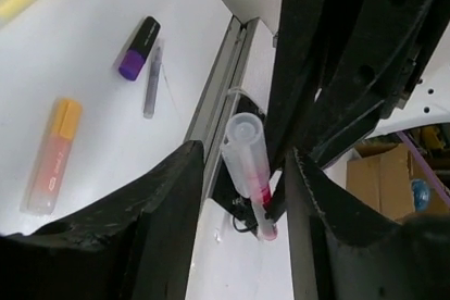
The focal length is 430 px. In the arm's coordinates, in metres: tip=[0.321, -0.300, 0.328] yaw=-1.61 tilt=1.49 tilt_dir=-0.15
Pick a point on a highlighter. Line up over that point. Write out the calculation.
Highlighter: pixel (66, 113)
Spot straight below the gripper: (241, 151)
Offset right in the image ~ 0.070 m, after correcting for the viewing angle (in raw pixels, the point is left of the landing spot)
Offset up in the image ~ 0.152 m
Image right, in the arm's axes = (cos(yaw), sin(yaw)) = (cos(-1.61), sin(-1.61)) = (-0.039, -0.999)
Image up, in the arm's axes = (-sin(yaw), cos(yaw)) = (0.999, -0.039)
Move = offset right * image right + offset up * image up = 0.070 * (-0.039, -0.999) + 0.152 * (0.999, -0.039) = (0.149, -0.076) m
Goal = tip + move = (0.321, -0.300) + (0.149, -0.076) = (0.470, -0.376) m
Distance to move = sqrt(0.149**2 + (-0.076)**2) = 0.167 m
Lined up before moving (within 0.02 m)? 0.167 >= 0.02, so no
